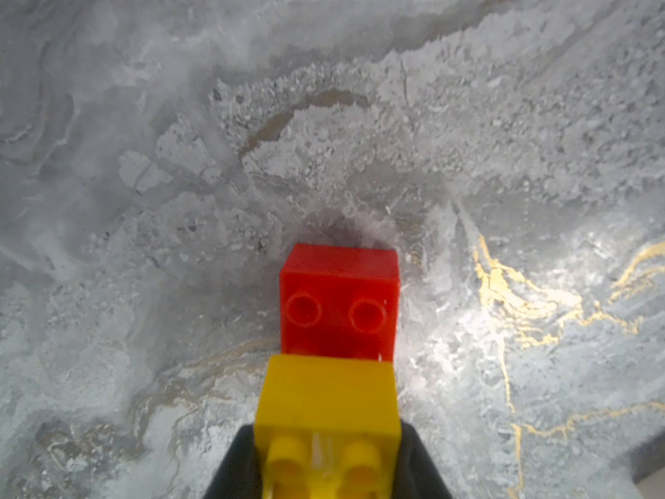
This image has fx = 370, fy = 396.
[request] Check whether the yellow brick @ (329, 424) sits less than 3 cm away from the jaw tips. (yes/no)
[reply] Yes
